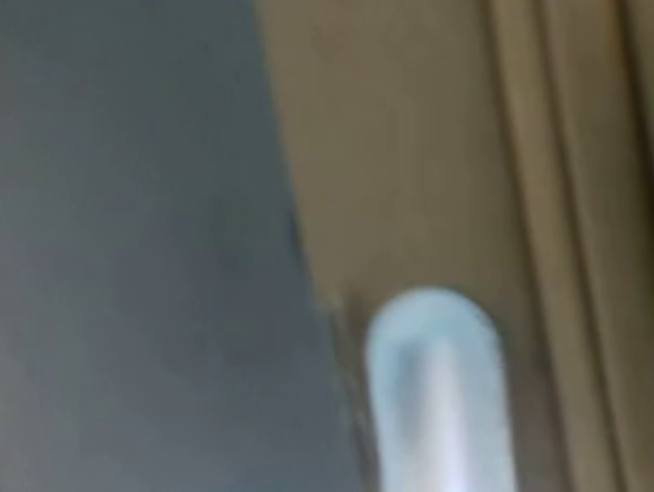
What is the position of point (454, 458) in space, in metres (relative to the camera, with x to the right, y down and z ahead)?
(0.013, 0.022, 0.129)

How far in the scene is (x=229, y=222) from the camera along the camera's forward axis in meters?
0.152

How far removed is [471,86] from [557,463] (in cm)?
3.9

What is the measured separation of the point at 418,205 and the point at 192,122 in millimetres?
34

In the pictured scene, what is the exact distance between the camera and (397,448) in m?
0.132

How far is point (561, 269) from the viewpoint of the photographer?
126mm

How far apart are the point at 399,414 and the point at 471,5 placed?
42mm

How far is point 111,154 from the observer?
0.523 ft

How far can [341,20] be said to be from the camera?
0.134 m

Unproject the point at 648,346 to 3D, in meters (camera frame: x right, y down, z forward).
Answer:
(0.031, 0.010, 0.121)

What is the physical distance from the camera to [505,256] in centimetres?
12.8

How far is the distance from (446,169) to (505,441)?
0.094ft

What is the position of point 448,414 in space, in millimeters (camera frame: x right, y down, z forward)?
(12, 17, 130)

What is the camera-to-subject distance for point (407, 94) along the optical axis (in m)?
0.132

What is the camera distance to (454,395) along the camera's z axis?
0.425 ft

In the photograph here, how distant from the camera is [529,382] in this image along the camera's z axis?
129 millimetres

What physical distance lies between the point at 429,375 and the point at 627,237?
0.081 ft
